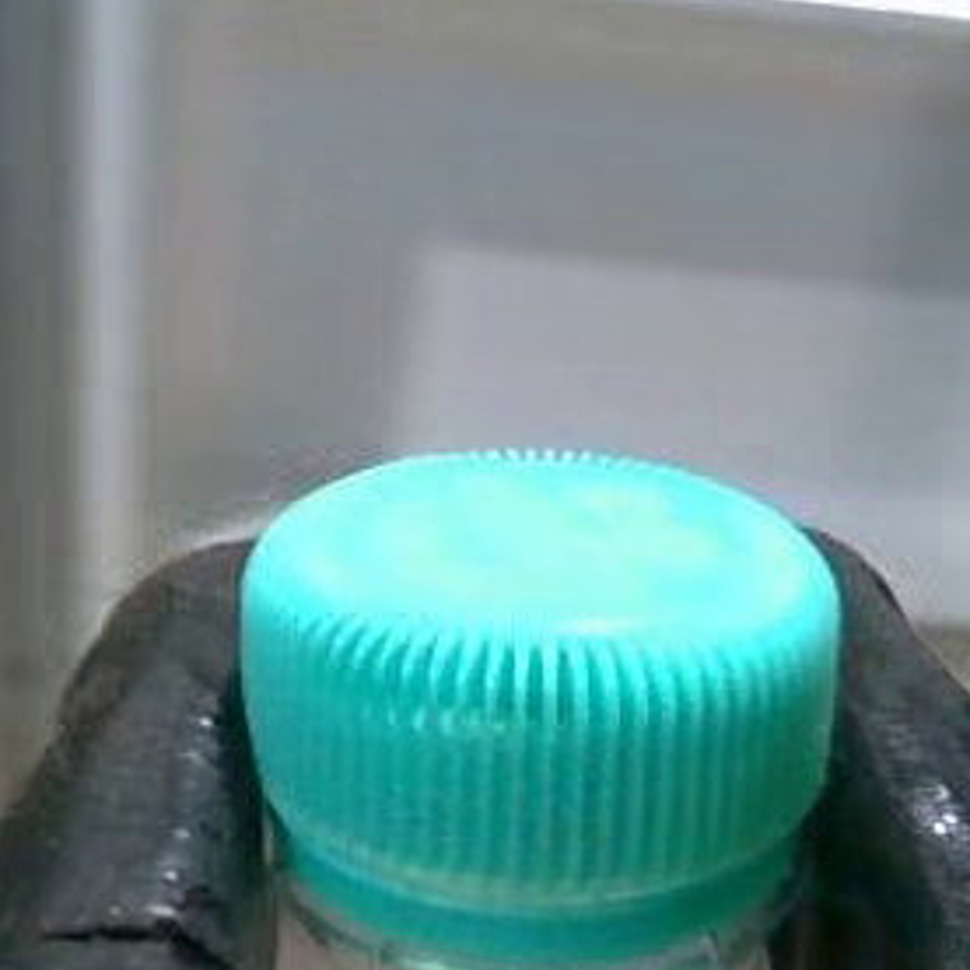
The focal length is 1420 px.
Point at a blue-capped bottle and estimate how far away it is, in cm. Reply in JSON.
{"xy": [541, 670], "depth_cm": 6.2}
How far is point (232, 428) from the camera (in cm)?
50.5
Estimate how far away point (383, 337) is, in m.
0.511
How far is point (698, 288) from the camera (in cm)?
50.4
